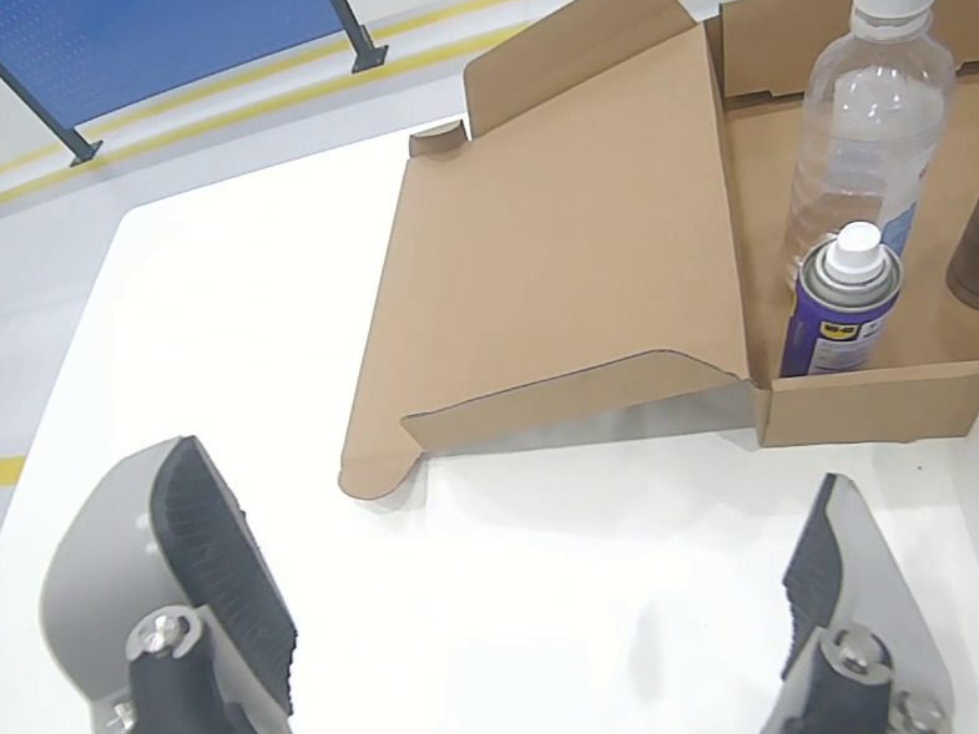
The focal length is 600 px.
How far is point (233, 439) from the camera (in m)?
0.459
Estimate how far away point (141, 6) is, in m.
2.151
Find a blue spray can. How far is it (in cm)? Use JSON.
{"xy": [847, 284], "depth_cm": 26.0}
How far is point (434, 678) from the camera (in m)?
0.335
